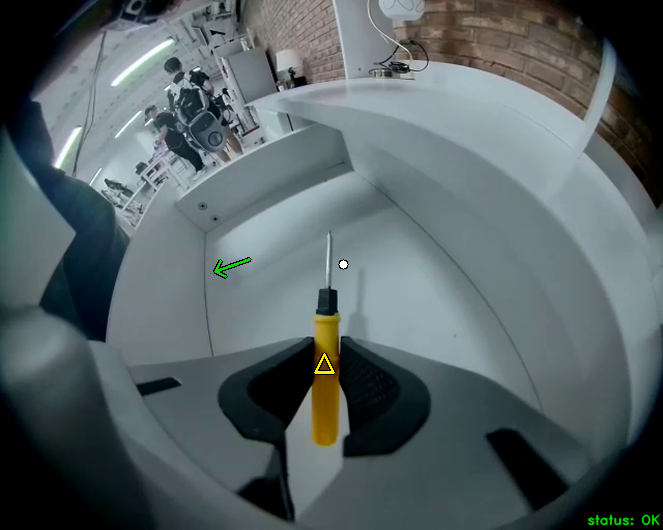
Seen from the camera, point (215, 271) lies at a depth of 8in.
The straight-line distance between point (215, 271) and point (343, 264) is 7in.
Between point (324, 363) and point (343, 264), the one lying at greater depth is point (343, 264).
